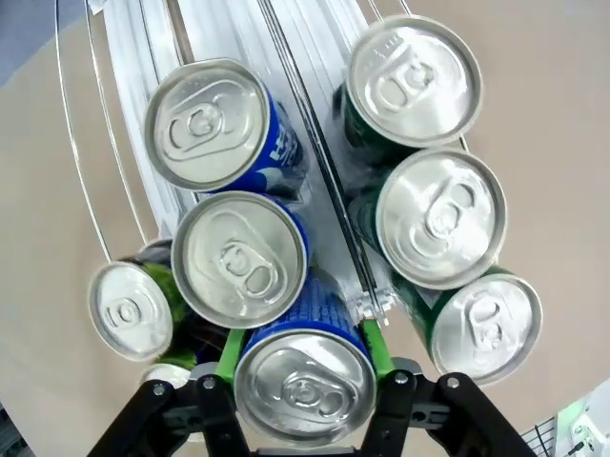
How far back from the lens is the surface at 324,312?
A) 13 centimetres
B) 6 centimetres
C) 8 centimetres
A
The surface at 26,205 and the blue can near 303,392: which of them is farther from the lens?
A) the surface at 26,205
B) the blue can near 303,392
A
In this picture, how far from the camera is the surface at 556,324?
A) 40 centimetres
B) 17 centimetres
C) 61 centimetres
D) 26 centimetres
D
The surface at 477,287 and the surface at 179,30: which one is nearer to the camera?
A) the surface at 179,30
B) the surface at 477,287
B
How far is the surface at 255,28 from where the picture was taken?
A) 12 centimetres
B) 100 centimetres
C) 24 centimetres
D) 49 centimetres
C
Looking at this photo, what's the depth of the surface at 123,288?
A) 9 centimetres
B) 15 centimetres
B
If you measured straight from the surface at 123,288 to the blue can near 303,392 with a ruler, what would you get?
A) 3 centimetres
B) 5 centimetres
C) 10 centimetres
C
